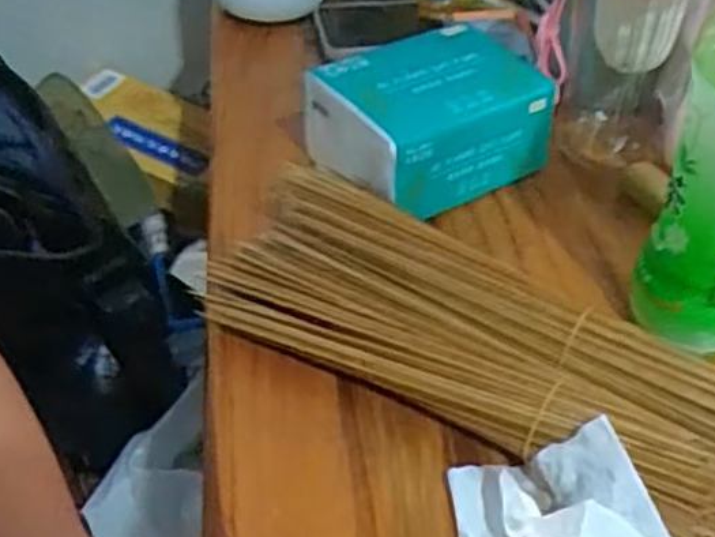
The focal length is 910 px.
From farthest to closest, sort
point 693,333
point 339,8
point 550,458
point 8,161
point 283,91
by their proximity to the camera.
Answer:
1. point 8,161
2. point 339,8
3. point 283,91
4. point 693,333
5. point 550,458

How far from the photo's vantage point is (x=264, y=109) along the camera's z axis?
61.0 centimetres

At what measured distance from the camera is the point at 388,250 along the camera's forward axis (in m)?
0.457

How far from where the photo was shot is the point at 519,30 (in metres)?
0.623

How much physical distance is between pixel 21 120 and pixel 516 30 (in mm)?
441

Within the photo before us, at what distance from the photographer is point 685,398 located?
1.274 feet

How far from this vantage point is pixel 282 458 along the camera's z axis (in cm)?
41.0

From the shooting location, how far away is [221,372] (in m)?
0.451

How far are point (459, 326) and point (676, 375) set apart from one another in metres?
0.100

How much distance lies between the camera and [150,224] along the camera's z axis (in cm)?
88.0

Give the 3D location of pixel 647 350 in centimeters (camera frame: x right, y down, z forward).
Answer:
(13.3, 3.8, 40.7)

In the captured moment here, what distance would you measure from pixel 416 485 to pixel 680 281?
155mm

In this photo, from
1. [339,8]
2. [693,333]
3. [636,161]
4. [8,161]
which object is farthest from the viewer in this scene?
[8,161]

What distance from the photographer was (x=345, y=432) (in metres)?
0.421

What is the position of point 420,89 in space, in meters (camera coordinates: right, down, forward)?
(0.035, -0.101, 0.510)

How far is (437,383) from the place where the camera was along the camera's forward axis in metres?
0.404

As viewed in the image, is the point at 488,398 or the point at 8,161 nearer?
the point at 488,398

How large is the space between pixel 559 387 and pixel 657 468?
0.171ft

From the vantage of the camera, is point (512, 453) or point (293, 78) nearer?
point (512, 453)

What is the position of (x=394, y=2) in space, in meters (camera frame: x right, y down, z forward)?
(0.028, -0.204, 0.695)

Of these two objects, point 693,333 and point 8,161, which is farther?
point 8,161

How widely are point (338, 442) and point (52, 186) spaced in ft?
1.722

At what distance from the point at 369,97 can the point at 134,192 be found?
438 millimetres
